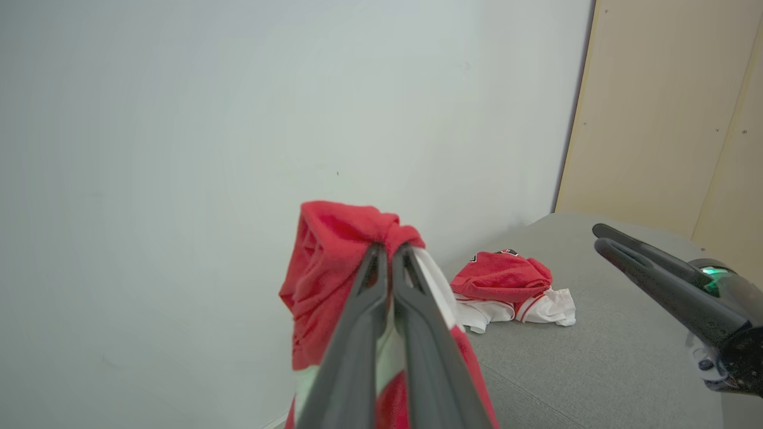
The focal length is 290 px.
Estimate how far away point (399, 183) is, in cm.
72.1
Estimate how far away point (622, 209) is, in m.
1.327
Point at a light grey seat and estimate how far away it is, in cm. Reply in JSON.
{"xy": [599, 374], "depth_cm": 41.9}
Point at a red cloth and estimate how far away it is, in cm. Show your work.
Location: (504, 277)
Endpoints: (461, 270), (550, 283)
Apparent size = sqrt((550 - 461)^2 + (283 - 270)^2) = 90 px
Real size ≈ 16.3 cm
Depth = focal length * real size / apparent size = 290 * 16.3 / 90 = 52.5 cm
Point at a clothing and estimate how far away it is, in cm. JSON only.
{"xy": [340, 228], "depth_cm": 10.3}
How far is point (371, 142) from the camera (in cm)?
62.8
